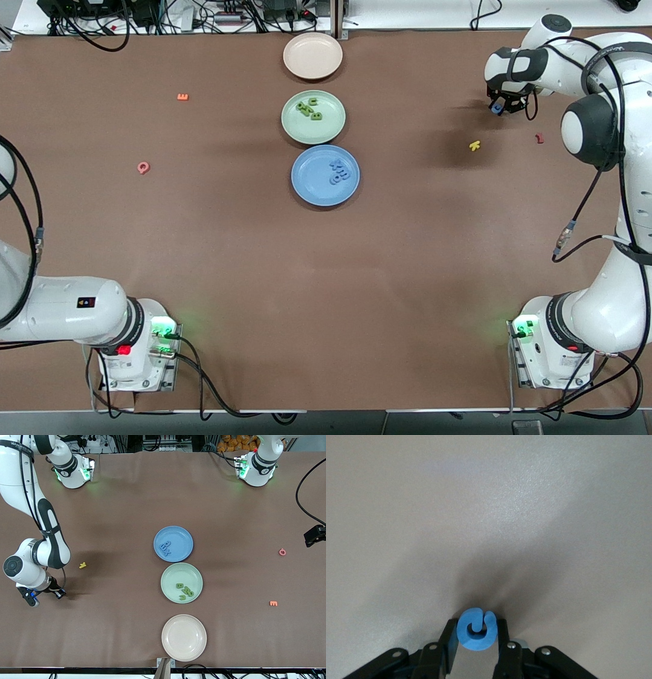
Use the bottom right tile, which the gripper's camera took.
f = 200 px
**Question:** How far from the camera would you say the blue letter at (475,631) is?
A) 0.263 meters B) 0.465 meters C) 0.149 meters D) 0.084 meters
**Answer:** C)

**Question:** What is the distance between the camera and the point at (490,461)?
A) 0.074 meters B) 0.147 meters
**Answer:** B)

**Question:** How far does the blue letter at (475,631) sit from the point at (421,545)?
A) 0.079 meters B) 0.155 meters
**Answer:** A)

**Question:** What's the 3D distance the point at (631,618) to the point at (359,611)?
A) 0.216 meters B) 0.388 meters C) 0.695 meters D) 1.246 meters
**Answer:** A)

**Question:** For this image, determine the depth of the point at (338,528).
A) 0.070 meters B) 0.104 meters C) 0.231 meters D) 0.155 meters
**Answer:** D)

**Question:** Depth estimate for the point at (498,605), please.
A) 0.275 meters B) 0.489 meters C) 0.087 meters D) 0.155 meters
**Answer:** D)

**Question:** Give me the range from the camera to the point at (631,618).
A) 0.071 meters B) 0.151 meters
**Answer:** B)

